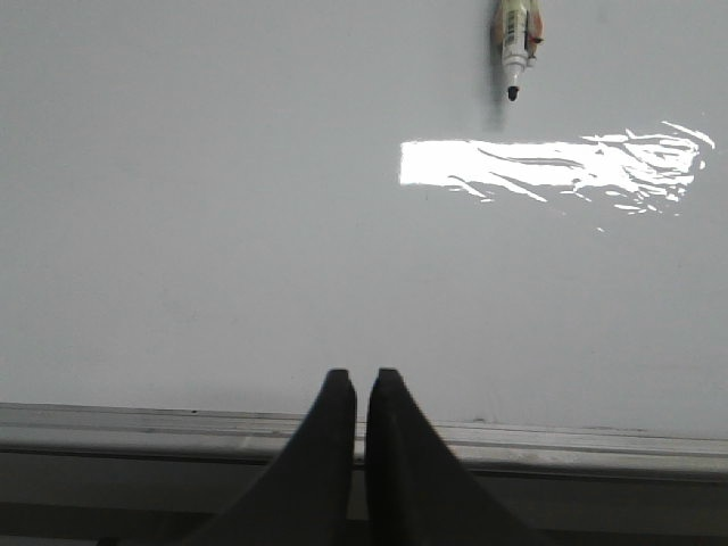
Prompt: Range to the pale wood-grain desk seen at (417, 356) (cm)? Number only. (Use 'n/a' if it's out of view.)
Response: n/a

Prompt: In this photo, does the marker lie less than 20 centimeters from the point the shot was taken from? (Use 'n/a' if it's out of view.)
Response: no

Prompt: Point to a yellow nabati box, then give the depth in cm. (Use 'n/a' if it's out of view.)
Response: n/a

Prompt: Does the photo show a whiteboard?
Response: yes

